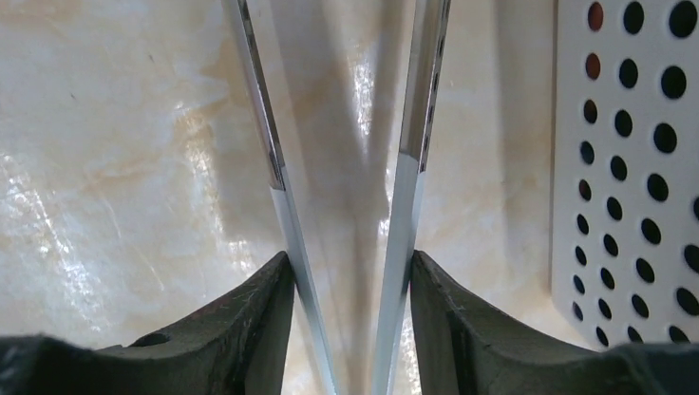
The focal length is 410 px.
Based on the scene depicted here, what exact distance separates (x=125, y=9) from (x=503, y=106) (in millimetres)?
129

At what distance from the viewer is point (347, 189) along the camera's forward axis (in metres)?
0.157

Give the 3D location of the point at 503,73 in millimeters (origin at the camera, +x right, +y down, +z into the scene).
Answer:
(57, -45, 148)

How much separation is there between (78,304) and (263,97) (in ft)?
0.348

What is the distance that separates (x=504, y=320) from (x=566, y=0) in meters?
0.108

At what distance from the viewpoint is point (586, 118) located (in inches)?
5.36

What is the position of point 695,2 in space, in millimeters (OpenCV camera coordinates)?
(78, -44, 89)

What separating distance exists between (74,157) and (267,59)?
0.070 meters

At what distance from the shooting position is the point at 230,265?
161mm

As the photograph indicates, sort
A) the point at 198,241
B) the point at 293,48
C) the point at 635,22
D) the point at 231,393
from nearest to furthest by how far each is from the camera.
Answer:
1. the point at 231,393
2. the point at 635,22
3. the point at 293,48
4. the point at 198,241

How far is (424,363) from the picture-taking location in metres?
0.111

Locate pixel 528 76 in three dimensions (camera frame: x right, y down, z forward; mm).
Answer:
(67, -45, 150)

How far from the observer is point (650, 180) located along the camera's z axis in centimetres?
11.4

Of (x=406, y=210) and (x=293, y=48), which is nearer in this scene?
(x=293, y=48)

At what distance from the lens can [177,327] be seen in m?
0.082

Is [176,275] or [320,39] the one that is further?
[176,275]

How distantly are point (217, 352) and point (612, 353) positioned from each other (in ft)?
0.178

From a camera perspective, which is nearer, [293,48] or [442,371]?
[442,371]

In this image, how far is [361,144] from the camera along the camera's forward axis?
150 mm

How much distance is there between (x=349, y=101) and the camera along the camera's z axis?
143 mm

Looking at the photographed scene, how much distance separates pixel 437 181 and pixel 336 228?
0.044m

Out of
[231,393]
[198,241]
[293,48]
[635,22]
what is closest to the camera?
[231,393]

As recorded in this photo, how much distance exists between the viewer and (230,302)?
0.312ft
